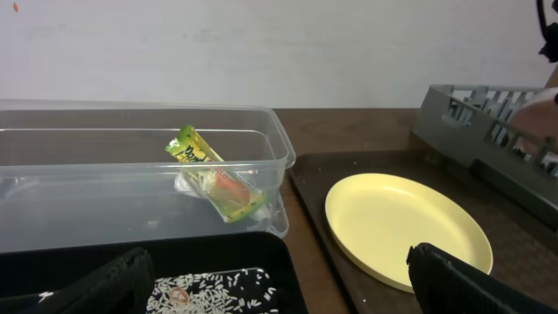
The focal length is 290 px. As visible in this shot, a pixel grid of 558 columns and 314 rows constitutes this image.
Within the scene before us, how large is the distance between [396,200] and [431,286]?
34.1cm

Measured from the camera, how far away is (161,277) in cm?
25.9

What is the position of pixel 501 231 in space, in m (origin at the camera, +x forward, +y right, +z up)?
(0.367, 0.283, -0.095)

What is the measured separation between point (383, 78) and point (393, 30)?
105mm

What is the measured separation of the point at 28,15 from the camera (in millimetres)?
440

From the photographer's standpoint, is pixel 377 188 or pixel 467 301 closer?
pixel 467 301

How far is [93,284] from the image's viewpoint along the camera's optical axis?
0.070 meters

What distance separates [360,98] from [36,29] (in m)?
0.621

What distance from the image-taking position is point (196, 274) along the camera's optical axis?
26.6 centimetres

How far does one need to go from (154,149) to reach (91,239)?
126mm

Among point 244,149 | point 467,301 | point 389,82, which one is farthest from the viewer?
point 389,82

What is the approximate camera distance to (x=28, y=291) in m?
0.234

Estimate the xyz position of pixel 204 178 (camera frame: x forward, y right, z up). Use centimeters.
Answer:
(25.7, -6.6, -1.9)

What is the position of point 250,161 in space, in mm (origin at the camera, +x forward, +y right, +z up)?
(260, -26, -4)

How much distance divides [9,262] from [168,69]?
39.7 cm

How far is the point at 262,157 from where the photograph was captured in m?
0.371

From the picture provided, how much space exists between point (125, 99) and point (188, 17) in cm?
19.0

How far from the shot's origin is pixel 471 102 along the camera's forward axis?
598mm

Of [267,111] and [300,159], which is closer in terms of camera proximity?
[267,111]

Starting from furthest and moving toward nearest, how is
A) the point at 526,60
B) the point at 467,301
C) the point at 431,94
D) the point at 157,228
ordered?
the point at 526,60 > the point at 431,94 > the point at 157,228 > the point at 467,301

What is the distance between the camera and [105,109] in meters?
0.327

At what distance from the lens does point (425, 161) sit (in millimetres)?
502

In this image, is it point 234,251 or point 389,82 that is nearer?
point 234,251
